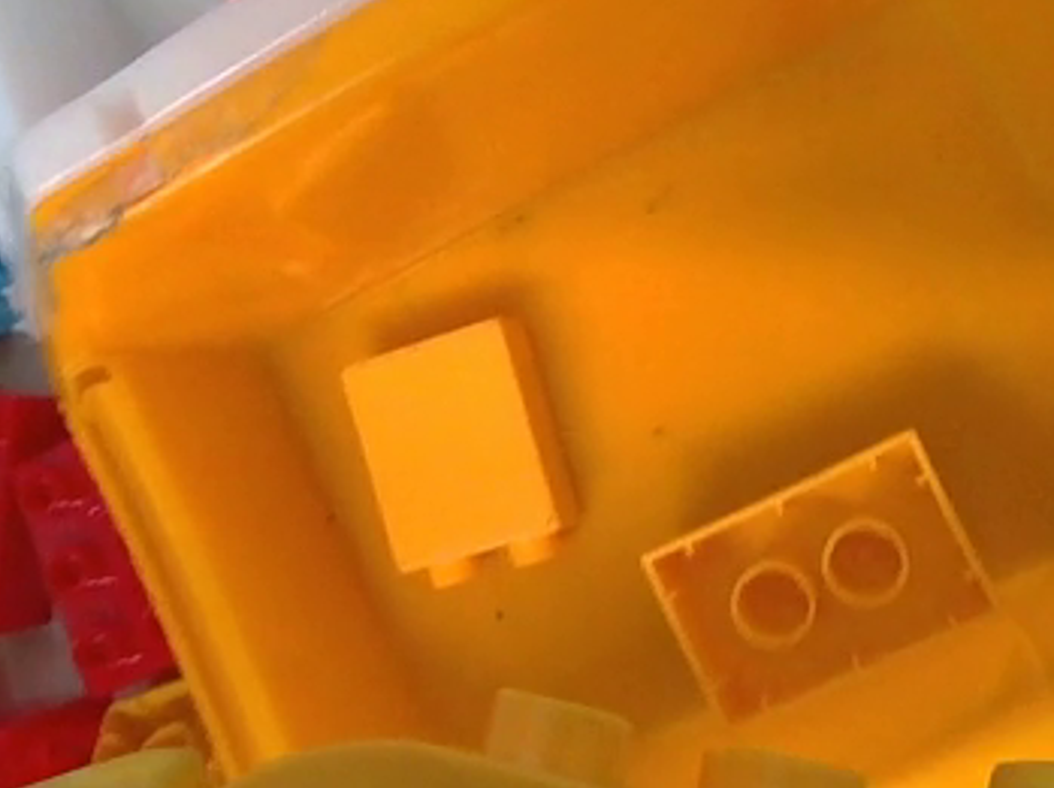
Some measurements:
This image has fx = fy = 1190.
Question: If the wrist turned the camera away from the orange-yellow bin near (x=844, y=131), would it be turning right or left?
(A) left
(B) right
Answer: A

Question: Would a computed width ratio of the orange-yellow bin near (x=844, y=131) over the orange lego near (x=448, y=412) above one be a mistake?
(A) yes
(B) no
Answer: B

